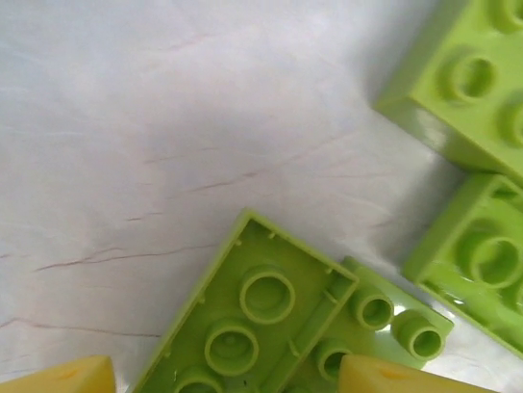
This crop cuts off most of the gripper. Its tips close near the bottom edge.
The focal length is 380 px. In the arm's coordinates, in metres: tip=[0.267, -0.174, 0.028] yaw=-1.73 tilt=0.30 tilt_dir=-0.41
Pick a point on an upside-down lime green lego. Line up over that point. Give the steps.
Upside-down lime green lego: pixel (238, 341)
Spot straight below the gripper: (225, 366)
Gap right in the picture ≈ 0.004 m
Gap up in the picture ≈ 0.005 m
Picture right, in the arm's axes = (cos(yaw), sin(yaw)) = (cos(-1.73), sin(-1.73)) = (-0.159, -0.987)
Picture up, in the arm's axes = (-sin(yaw), cos(yaw)) = (0.987, -0.159)
Move = gap right × picture right + gap up × picture up = 0.004 × (-0.159, -0.987) + 0.005 × (0.987, -0.159) = (0.004, -0.005) m
New position = tip + move = (0.267, -0.174) + (0.004, -0.005) = (0.271, -0.179) m
Length of the move = √(0.004² + (-0.005)²) = 0.006 m
Already lined up (within 0.02 m)? 0.006 < 0.02, so yes
